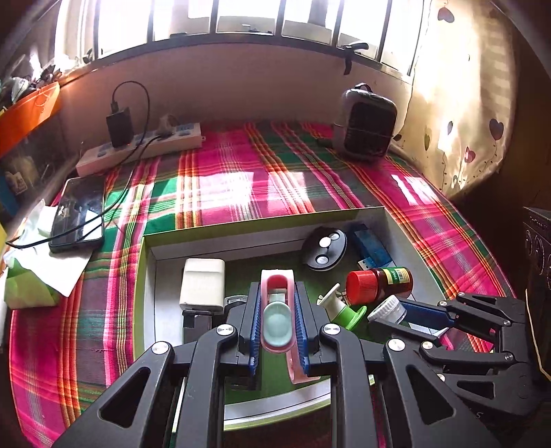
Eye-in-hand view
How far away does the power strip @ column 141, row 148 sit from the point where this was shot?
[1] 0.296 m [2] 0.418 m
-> 1
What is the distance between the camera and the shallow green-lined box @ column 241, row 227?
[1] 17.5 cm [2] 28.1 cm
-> 1
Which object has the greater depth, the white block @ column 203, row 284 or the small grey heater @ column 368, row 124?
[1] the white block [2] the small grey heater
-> 2
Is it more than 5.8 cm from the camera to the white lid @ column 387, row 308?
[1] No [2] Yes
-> 2
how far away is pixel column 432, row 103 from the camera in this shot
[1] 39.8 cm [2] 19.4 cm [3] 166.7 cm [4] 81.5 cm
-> 1
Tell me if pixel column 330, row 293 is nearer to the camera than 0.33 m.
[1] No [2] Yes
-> 2
